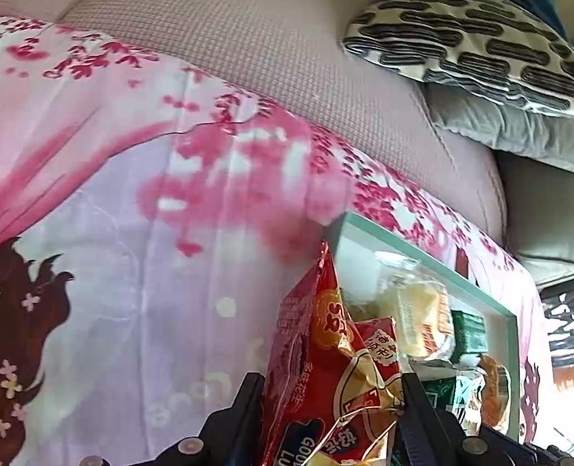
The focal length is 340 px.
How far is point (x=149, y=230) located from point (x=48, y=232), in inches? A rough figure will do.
3

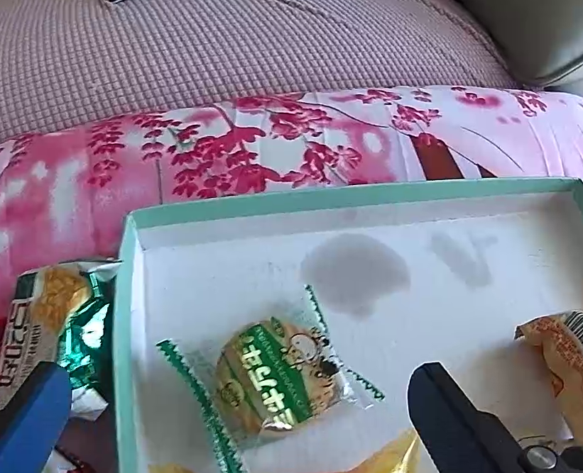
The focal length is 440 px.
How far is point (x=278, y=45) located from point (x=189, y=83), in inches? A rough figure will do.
3

